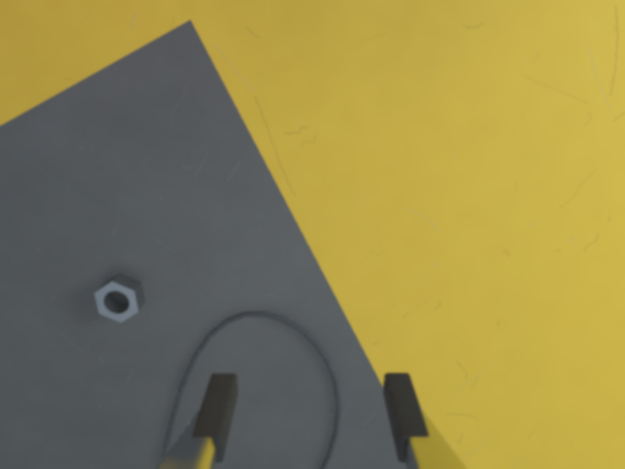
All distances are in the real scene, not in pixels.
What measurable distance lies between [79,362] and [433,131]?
0.937ft

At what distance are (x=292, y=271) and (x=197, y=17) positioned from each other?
16.0cm

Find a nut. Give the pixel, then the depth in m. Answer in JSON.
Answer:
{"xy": [116, 307], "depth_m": 0.312}

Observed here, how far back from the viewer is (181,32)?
0.262 meters

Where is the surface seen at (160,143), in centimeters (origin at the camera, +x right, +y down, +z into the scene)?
(-9.1, -5.4, 28.2)

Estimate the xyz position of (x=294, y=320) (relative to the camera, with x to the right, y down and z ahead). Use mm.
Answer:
(-12, 59, 322)

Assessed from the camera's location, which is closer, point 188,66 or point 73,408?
point 188,66

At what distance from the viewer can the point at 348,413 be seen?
348mm

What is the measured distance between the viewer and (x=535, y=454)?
36.1cm

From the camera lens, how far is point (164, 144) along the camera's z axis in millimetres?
282

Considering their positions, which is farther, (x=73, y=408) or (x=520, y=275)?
(x=73, y=408)

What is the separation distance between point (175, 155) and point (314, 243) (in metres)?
0.101

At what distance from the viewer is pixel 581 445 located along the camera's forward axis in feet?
1.174

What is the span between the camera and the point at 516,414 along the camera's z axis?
0.349 metres

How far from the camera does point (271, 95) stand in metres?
0.273

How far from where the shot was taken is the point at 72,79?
27.0cm

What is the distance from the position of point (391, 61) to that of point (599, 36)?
11.5cm

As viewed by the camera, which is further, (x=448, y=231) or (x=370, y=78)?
(x=448, y=231)
